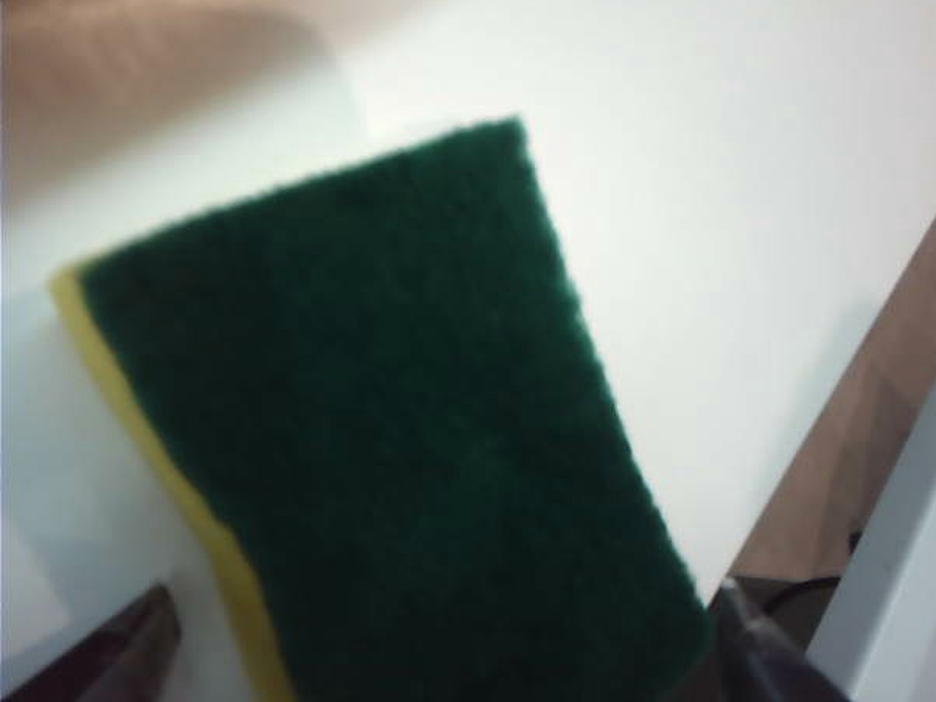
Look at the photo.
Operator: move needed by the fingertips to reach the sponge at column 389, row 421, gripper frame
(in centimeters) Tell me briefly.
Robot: Travel 1.2 centimetres to the left, 0.6 centimetres up and 3.5 centimetres forward.
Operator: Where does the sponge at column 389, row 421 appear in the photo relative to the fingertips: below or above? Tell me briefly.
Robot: In the photo, the sponge at column 389, row 421 is above the fingertips.
